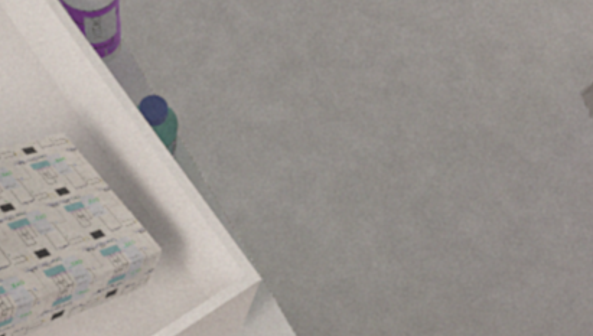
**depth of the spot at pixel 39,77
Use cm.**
Roughly 100.8 centimetres.

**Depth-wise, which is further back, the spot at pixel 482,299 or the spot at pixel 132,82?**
The spot at pixel 482,299.

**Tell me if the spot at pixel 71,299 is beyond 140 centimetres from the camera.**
No.

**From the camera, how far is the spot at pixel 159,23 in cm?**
Roughly 218.3 centimetres.

